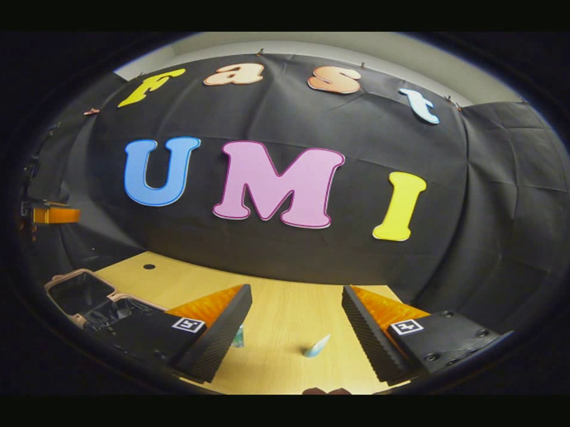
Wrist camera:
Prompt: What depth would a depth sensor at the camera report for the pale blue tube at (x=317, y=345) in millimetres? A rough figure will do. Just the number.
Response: 261

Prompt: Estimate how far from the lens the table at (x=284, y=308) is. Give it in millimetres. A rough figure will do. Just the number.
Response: 491

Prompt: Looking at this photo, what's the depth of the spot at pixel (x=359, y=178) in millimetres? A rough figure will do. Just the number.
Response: 526

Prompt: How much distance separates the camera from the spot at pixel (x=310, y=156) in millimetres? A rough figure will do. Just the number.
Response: 514

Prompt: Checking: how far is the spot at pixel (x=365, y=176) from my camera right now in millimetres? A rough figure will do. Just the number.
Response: 523

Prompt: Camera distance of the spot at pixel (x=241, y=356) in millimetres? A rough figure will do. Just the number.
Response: 257

